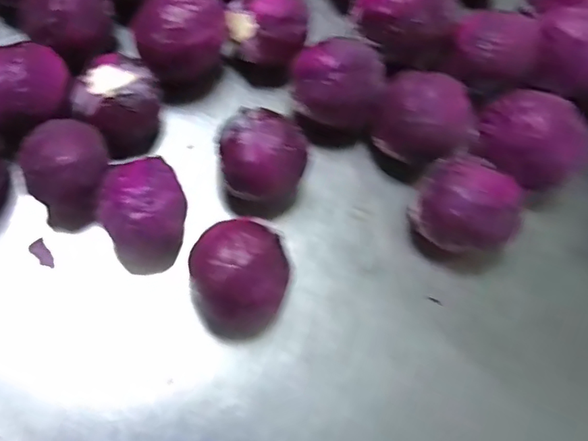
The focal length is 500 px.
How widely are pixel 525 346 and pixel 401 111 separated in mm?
272

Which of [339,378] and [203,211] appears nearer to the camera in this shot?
[339,378]

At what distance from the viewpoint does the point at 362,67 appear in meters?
0.576

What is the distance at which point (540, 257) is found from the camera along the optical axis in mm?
628

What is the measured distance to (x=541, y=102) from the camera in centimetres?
59.6

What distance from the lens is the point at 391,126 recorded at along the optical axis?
23.07 inches

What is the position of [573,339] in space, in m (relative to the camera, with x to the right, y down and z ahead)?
(0.275, 0.116, 0.617)

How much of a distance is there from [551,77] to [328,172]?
291mm

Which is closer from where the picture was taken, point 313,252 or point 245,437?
point 245,437

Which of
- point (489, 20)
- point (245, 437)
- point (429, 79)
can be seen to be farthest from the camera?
point (489, 20)

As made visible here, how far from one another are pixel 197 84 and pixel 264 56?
0.089m

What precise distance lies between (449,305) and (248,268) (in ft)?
0.807

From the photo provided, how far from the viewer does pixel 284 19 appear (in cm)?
58.1

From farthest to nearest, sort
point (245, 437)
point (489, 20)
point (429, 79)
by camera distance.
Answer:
point (489, 20)
point (429, 79)
point (245, 437)

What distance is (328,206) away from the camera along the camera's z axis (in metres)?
0.608

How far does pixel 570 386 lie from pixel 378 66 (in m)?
0.378

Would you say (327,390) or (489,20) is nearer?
(327,390)

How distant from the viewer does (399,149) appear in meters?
0.605

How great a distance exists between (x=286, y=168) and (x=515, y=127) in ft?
0.805

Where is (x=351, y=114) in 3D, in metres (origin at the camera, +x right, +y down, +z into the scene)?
(0.058, -0.121, 0.574)

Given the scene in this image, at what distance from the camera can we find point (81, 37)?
0.532 metres

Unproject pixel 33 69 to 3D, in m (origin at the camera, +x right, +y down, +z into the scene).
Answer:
(-0.272, -0.157, 0.464)

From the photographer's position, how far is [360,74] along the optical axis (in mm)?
579
